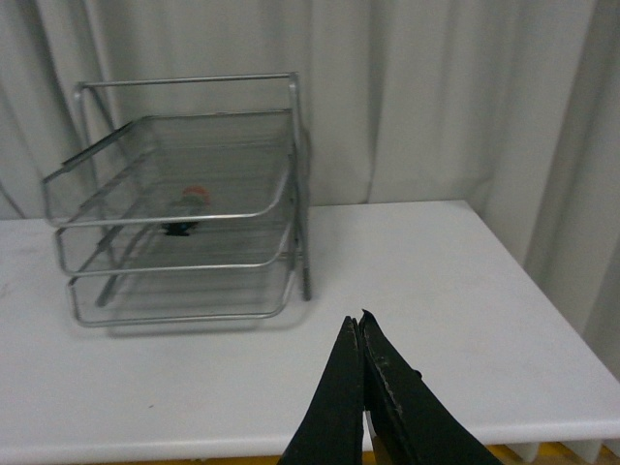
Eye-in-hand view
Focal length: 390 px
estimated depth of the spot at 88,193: 18.6 inches
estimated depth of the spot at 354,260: 23.0 inches
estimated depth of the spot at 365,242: 24.6 inches
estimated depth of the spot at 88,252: 19.2 inches
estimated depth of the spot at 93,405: 15.2 inches
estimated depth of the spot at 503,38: 22.6 inches
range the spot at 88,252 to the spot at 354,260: 14.3 inches
